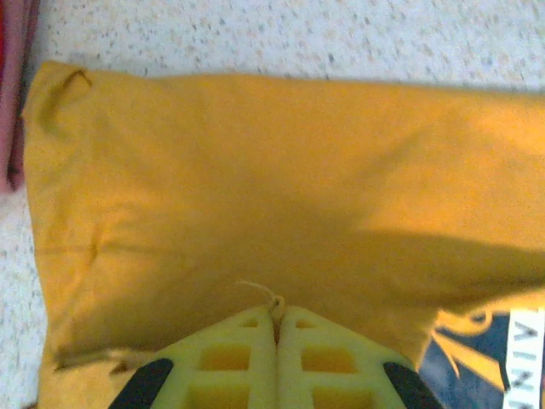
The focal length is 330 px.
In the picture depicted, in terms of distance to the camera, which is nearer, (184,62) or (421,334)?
(421,334)

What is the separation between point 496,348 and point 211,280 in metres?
0.156

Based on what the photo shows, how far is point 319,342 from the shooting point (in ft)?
0.231

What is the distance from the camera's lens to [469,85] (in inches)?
7.18

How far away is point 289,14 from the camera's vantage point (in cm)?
19.2

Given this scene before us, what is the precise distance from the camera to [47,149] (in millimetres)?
168

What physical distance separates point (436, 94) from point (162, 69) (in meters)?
0.157

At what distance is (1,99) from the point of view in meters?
0.179

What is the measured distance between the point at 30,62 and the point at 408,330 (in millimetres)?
267

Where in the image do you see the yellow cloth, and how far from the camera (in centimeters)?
(255,196), 18.0 centimeters

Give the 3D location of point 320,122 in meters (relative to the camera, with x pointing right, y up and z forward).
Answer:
(0.026, 0.045, 0.182)

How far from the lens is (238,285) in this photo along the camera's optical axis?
0.584 feet

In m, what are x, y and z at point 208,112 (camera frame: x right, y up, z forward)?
(-0.036, 0.052, 0.186)

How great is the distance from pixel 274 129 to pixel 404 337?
128mm

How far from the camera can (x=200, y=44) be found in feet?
0.638

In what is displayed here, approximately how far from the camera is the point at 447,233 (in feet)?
0.565
